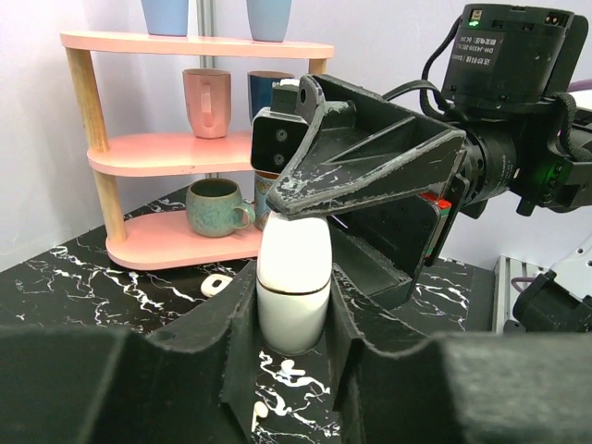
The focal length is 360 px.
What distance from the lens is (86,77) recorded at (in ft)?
1.648

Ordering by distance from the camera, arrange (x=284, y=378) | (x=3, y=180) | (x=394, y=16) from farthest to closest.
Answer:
(x=394, y=16) > (x=3, y=180) > (x=284, y=378)

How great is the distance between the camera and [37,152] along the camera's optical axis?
59.1cm

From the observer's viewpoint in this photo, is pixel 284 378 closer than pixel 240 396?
No

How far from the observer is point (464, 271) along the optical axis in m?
0.684

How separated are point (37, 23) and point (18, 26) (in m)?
0.028

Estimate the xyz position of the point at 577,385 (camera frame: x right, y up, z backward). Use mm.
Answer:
(25, -14, -32)

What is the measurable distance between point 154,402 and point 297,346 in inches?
2.94

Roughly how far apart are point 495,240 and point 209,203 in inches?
22.66

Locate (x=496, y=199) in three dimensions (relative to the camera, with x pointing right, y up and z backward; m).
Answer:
(0.391, 0.051, -0.704)

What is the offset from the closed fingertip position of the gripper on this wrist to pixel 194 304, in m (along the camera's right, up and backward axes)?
(-0.157, -0.103, -0.407)

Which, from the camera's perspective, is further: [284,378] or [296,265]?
[284,378]

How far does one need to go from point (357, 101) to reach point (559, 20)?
117mm

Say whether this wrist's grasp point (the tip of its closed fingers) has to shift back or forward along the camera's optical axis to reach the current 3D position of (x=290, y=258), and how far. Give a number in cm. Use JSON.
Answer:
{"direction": "back", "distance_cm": 4.4}

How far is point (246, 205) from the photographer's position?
64.6 centimetres

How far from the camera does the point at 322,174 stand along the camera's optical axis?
0.419 feet

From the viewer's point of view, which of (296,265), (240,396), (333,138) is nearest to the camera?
(240,396)

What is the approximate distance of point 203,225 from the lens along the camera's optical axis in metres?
0.652

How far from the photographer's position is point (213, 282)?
57.1 cm

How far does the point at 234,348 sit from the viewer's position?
71mm

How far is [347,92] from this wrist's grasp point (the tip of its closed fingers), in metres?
0.095

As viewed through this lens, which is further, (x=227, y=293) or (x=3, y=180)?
(x=3, y=180)

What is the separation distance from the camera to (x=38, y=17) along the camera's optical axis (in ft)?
1.768

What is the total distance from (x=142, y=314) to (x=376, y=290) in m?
0.463

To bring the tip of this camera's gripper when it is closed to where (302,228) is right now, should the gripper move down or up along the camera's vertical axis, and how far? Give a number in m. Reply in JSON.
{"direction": "up", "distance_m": 0.018}

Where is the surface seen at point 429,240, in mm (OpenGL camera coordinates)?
(61, -7, -165)

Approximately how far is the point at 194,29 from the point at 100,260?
0.542 m
